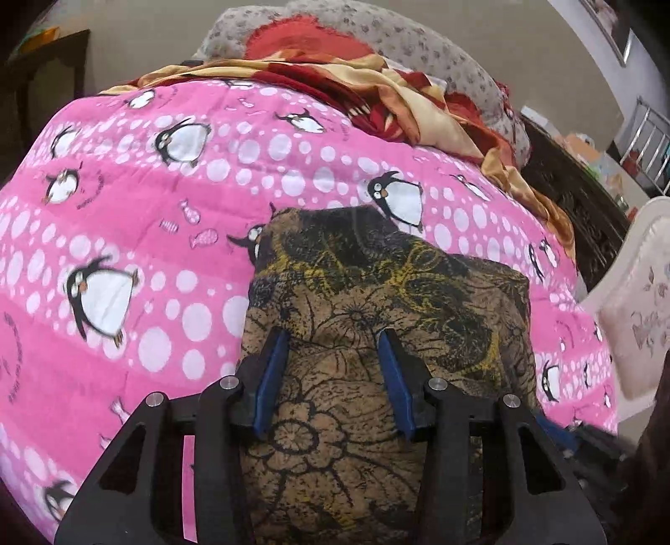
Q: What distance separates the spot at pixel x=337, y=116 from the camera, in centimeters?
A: About 24.6 centimeters.
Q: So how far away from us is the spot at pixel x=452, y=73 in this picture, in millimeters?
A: Estimated at 621 millimeters.
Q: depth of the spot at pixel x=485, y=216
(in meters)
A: Depth: 0.216 meters.
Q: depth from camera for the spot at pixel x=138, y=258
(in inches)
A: It's roughly 4.9 inches from the lens.
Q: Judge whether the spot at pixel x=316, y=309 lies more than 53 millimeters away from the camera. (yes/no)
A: Yes
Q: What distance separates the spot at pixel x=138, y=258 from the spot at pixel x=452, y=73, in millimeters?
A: 1006 millimeters or so.
